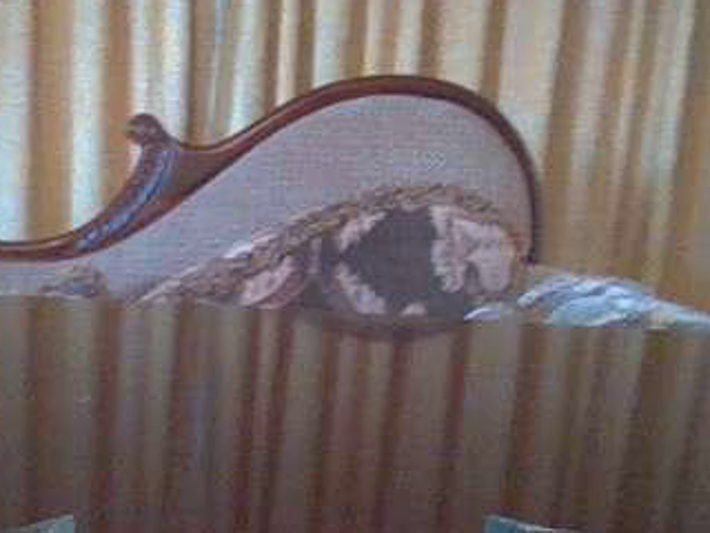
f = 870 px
Input: How far from point column 693, row 200 is point column 484, row 214? Use meters.
Output: 1.14 metres
Input: how far away is point column 702, row 47 from the camera in this shot
Use meters.
Output: 2.44 metres
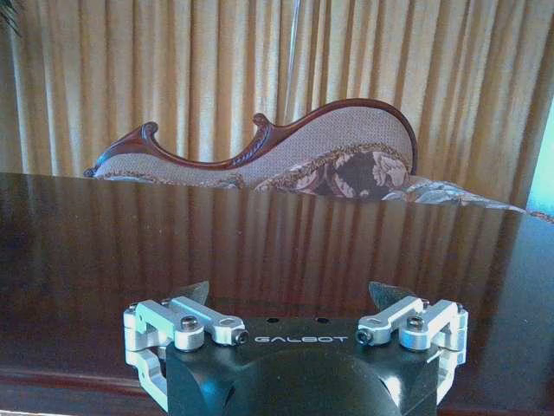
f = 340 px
Input: How far from point column 37, row 14 is point column 491, row 160? Use meters.
Output: 3.04 metres
Input: how far away is point column 135, row 126 from the camera in this shot
Use meters.
Output: 2.23 metres
